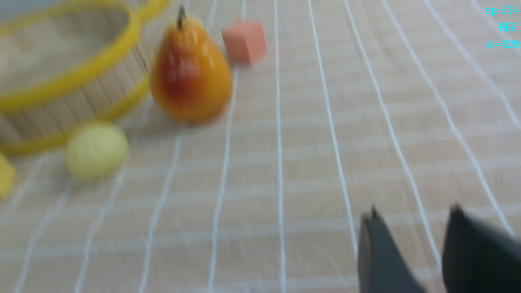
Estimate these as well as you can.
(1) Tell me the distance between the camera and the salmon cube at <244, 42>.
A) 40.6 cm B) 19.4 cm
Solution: A
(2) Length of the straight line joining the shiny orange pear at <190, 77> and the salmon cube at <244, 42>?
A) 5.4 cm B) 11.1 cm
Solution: B
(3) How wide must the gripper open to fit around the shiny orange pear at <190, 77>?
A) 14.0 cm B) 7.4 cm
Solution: B
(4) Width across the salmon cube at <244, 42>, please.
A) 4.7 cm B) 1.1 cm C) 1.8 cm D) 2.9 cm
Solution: A
